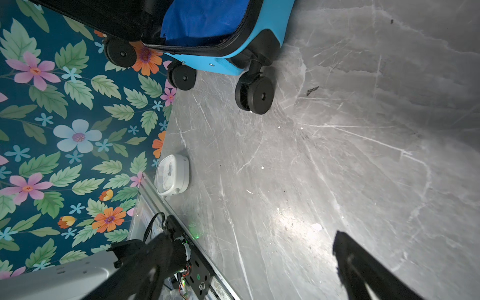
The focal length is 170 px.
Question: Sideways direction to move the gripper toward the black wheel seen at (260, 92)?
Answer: right

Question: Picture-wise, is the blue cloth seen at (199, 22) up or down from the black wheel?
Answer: up

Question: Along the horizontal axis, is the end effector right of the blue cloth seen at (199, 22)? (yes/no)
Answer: Yes.

